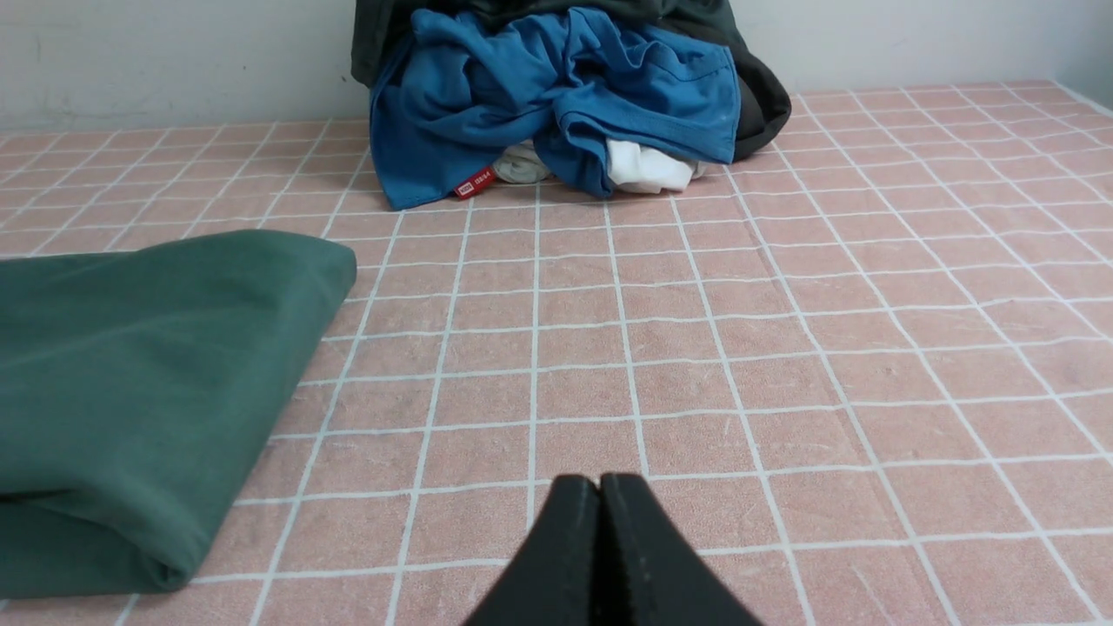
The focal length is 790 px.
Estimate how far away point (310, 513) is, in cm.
33.1
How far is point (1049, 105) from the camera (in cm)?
69.8
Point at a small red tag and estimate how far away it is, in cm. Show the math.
Location: (475, 183)
Edge pixels: (456, 196), (494, 172)
Size in the image = √((494 − 456)² + (196 − 172)²) = 45 px
Physical size ≈ 3.3 cm
Distance from the camera = focal length × physical size ÷ size in the image = 790 × 3.3 ÷ 45 = 57.9 cm
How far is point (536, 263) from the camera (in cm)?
50.1
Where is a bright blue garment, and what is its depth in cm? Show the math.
Location: (556, 88)
Edge pixels: (371, 111), (738, 90)
Size in the image = √((738 − 371)² + (111 − 90)²) = 368 px
Physical size ≈ 26.7 cm
Distance from the camera = focal length × physical size ÷ size in the image = 790 × 26.7 ÷ 368 = 57.3 cm
